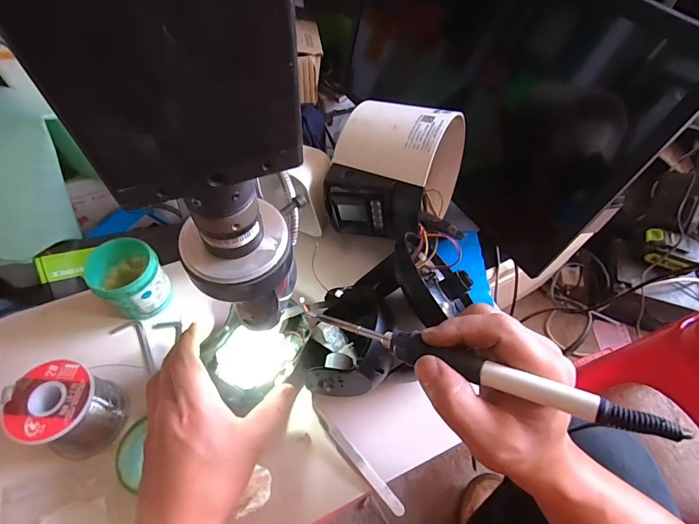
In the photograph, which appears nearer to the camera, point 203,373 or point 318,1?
point 203,373

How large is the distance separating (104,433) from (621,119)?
752 mm

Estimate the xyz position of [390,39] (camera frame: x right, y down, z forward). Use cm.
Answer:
(9.7, -52.6, 89.7)

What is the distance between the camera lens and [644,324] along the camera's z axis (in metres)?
0.867

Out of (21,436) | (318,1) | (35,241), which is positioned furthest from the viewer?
(318,1)

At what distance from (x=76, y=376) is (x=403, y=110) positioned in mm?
375

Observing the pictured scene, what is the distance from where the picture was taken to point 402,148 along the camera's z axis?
36.3cm

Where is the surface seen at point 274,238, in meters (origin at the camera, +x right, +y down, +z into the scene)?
(-0.039, -0.012, 0.198)

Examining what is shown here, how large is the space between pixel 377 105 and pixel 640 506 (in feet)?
1.298

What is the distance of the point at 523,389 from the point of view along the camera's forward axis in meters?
0.208

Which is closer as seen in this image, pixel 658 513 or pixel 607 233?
pixel 658 513

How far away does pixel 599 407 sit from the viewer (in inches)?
7.39

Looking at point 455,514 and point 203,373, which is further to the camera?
point 455,514

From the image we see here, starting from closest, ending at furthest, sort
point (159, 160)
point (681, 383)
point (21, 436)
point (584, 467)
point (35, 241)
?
1. point (159, 160)
2. point (584, 467)
3. point (21, 436)
4. point (681, 383)
5. point (35, 241)

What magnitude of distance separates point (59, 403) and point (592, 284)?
101.2cm

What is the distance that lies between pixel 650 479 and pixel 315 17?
993mm

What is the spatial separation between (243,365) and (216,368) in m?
0.024

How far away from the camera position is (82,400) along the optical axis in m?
0.298

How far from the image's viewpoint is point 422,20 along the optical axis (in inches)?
37.41

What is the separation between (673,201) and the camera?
2.752ft

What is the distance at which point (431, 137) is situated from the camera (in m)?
0.354

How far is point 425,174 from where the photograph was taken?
0.352 m

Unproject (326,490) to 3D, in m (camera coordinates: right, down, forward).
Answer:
(-0.020, 0.199, 0.330)
